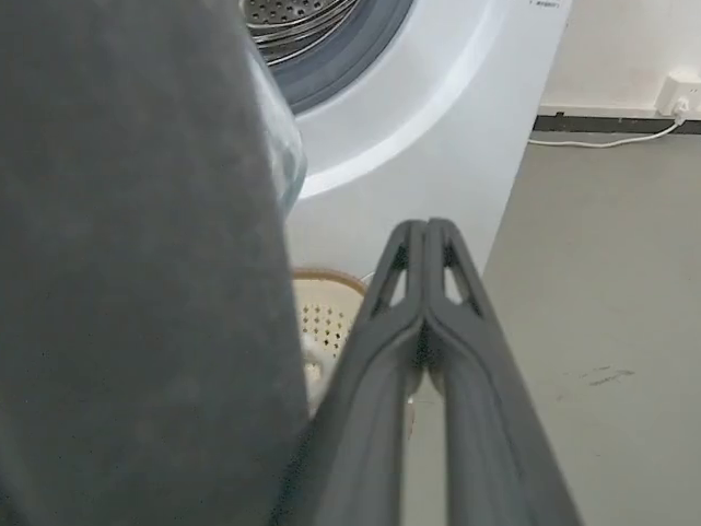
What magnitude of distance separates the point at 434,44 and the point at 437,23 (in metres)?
0.018

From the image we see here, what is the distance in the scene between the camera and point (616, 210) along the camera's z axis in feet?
3.172

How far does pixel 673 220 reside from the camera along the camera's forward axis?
95.4cm

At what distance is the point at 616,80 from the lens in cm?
107.9

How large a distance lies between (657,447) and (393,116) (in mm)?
518

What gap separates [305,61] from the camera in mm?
463

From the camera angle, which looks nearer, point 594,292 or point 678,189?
point 594,292

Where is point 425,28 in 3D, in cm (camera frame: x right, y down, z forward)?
(6.2, -19.8, 43.3)

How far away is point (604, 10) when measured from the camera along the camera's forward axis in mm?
961

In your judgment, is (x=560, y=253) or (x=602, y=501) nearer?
(x=602, y=501)

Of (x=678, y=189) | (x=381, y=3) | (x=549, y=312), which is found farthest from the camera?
(x=678, y=189)

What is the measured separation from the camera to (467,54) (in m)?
0.447

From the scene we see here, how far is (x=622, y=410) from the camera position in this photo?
662mm

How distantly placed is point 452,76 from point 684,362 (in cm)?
56.0

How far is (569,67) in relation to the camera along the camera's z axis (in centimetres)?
104.3

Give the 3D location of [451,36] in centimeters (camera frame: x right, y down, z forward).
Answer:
(8.5, -19.5, 43.9)

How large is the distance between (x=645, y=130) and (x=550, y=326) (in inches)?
28.15
